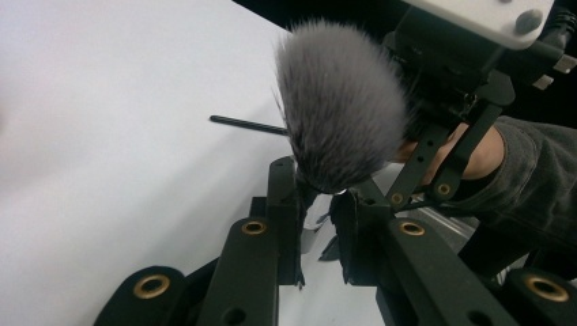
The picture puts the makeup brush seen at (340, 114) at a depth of 70 mm.
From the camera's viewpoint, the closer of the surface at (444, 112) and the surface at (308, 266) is the surface at (444, 112).
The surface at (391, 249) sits 68 mm from the camera.
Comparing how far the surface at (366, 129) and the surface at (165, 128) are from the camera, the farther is the surface at (165, 128).
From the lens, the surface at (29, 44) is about 261 mm away.
